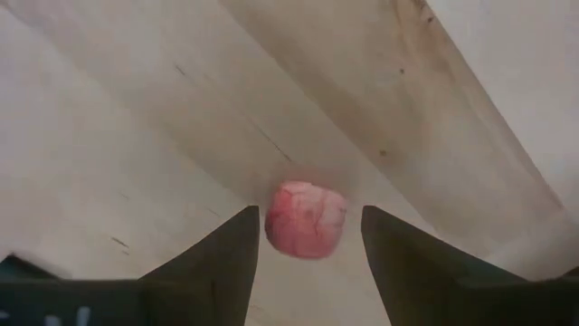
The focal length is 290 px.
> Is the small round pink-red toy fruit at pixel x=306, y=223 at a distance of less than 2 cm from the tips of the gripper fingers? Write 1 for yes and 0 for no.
1
